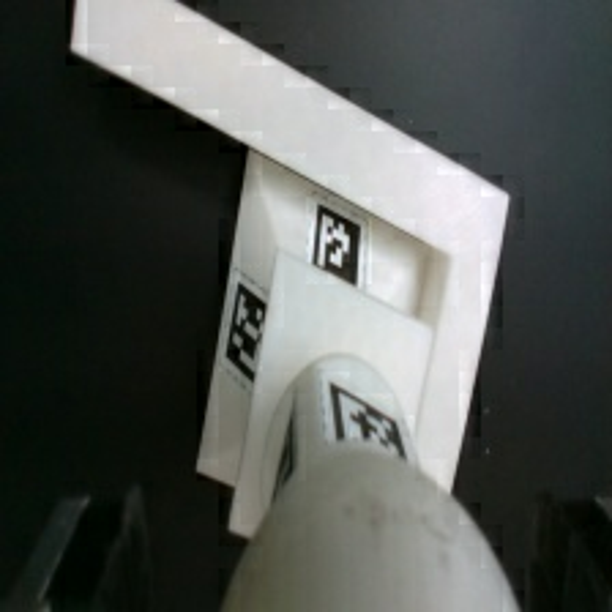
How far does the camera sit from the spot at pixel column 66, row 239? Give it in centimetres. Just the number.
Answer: 18.9
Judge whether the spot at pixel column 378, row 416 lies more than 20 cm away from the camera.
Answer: no
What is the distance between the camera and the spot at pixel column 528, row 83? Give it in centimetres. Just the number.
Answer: 20.5
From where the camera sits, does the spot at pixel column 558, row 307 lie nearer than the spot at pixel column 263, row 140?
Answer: no
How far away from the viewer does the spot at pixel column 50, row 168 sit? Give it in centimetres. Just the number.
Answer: 18.5
